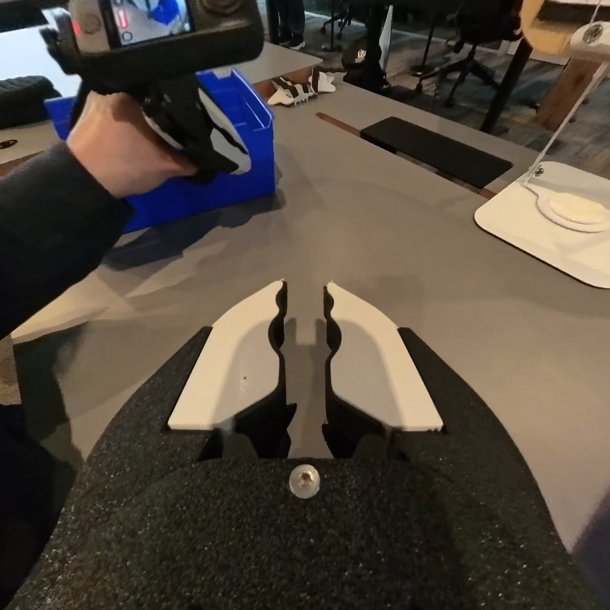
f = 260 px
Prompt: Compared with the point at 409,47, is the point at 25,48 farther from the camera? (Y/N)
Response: N

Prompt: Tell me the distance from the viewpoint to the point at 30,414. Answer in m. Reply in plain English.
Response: That's 0.229 m.

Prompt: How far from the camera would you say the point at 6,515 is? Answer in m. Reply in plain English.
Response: Close to 0.169 m.

